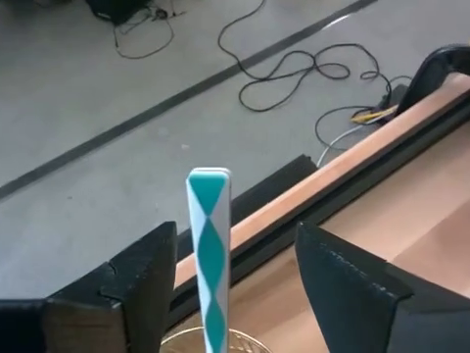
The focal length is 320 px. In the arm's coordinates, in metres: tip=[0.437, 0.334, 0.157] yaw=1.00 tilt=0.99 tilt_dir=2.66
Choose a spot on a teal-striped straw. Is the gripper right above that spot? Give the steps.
Teal-striped straw: at (208, 246)
Spot straight below the gripper: (238, 241)
Gap right in the picture: about -0.011 m
Gap up in the picture: about -0.001 m
Picture right, in the arm's axes = (cos(yaw), sin(yaw)) = (cos(1.00), sin(1.00)) = (0.540, 0.841)
Picture up, in the arm's axes = (-sin(yaw), cos(yaw)) = (-0.841, 0.540)
Move = gap right * picture right + gap up * picture up = -0.011 * (0.540, 0.841) + (-0.001) * (-0.841, 0.540) = (-0.005, -0.010) m
Target = tip + move = (0.437, 0.334) + (-0.005, -0.010) = (0.432, 0.324) m
Distance to move = sqrt((-0.005)^2 + (-0.010)^2) = 0.011 m
Lined up (within 0.02 m)? 0.011 < 0.02, so yes
